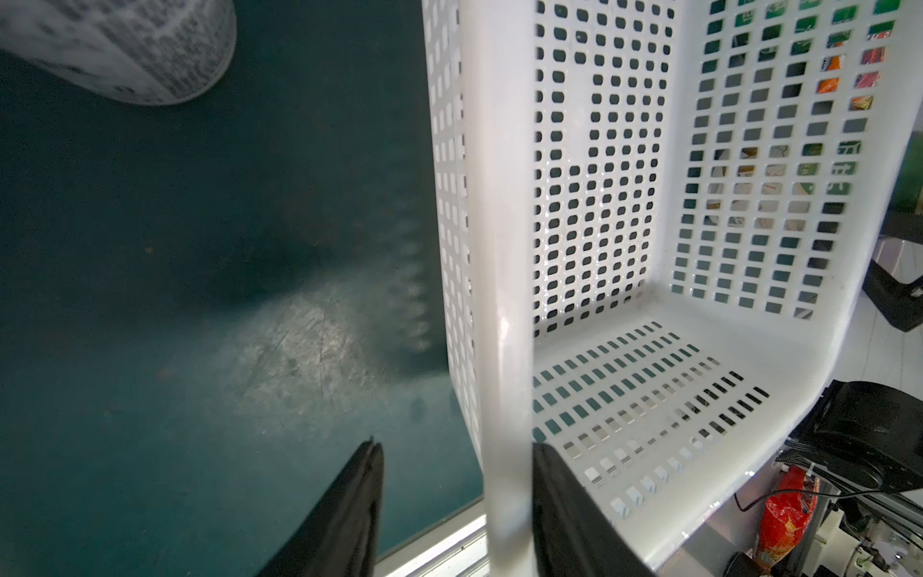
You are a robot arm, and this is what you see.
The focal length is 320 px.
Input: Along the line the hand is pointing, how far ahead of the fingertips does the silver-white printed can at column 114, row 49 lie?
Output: In the pointing direction, the distance still to close between the jaws and the silver-white printed can at column 114, row 49 is 2.1 centimeters.
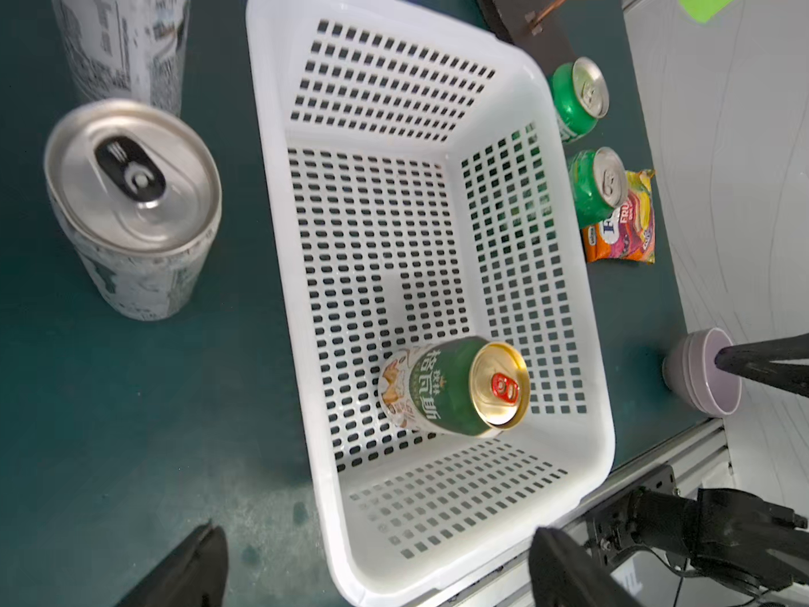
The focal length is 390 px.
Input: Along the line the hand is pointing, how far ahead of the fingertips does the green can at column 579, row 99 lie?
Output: In the pointing direction, the distance still to close between the jaws and the green can at column 579, row 99 is 32.7 centimeters.
